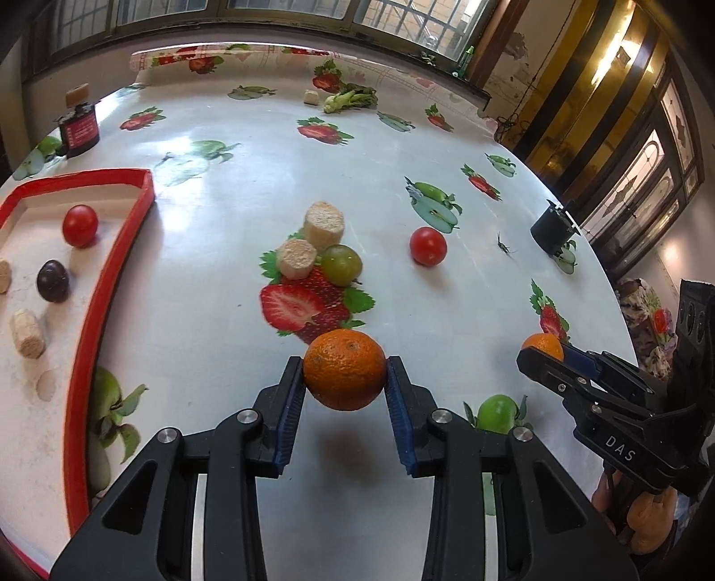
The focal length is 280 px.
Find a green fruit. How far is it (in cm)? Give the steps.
Pixel: (342, 264)
Edges: (325, 249), (355, 279)
Span in the image = sqrt((355 - 325)^2 + (279 - 249)^2) = 42 px
True span: about 2.7 cm
Depth = focal length * true span / span in the image = 280 * 2.7 / 42 = 18.0 cm
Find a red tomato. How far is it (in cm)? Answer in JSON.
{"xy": [428, 246], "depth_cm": 20.6}
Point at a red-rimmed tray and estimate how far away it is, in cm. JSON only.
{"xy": [114, 277], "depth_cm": 12.4}
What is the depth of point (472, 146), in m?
0.506
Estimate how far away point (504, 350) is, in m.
0.199
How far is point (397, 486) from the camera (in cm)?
12.2
